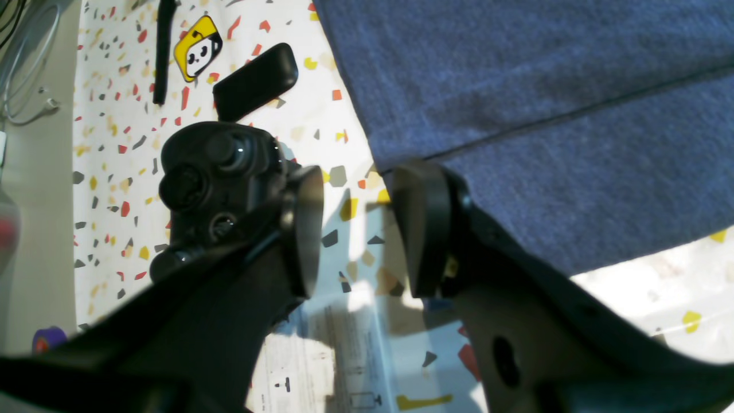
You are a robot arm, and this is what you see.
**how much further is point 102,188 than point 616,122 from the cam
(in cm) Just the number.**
16.0

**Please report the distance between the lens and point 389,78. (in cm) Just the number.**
18.5

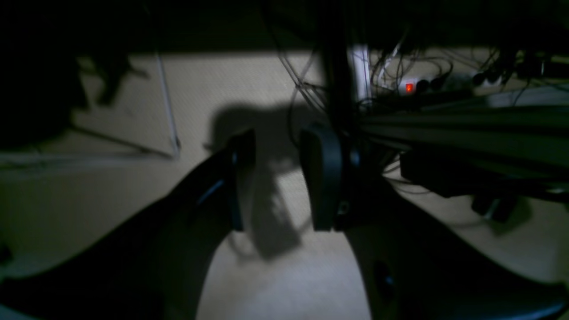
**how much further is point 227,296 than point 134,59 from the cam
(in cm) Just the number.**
20.2

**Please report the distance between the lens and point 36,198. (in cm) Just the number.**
56.9

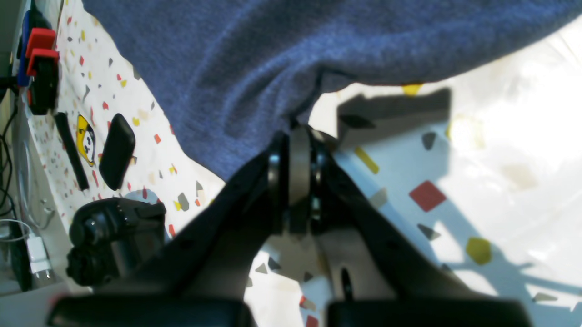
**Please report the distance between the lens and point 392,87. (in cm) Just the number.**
10.4

